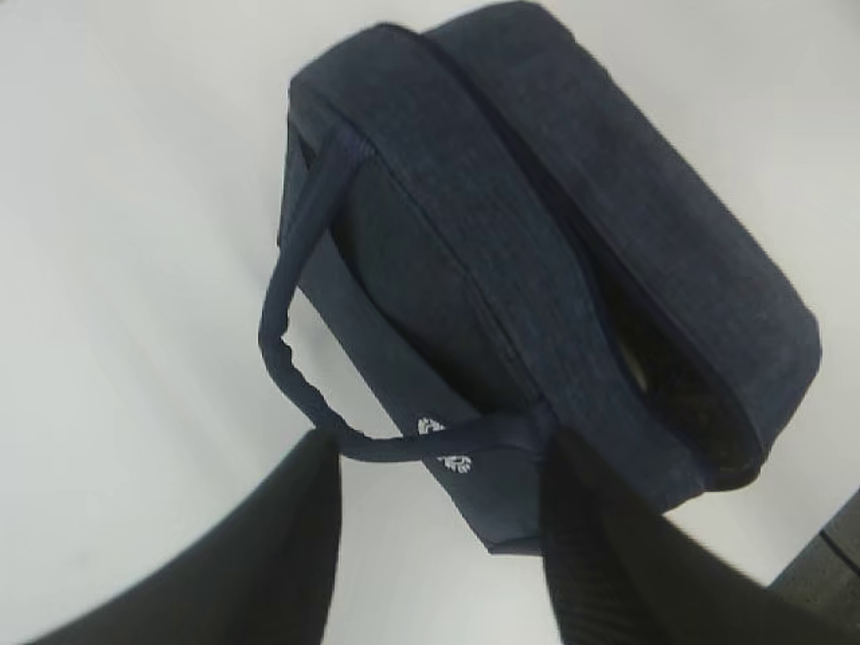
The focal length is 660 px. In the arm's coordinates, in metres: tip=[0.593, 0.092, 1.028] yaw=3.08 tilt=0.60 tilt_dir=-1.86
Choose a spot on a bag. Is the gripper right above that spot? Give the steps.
Bag: pixel (538, 242)
Spot straight below the gripper: (362, 455)
Gap right in the picture: about 0.042 m
Gap up in the picture: about 0.069 m
Picture right, in the arm's axes = (cos(yaw), sin(yaw)) = (cos(3.08), sin(3.08)) = (-0.998, 0.062)
Picture up, in the arm's axes = (-sin(yaw), cos(yaw)) = (-0.062, -0.998)
Move = gap right * picture right + gap up * picture up = 0.042 * (-0.998, 0.062) + 0.069 * (-0.062, -0.998) = (-0.046, -0.066) m
Goal = tip + move = (0.593, 0.092) + (-0.046, -0.066) = (0.547, 0.026) m
Distance to move = sqrt((-0.046)^2 + (-0.066)^2) = 0.080 m
Lined up (within 0.02 m)? 0.080 >= 0.02, so no
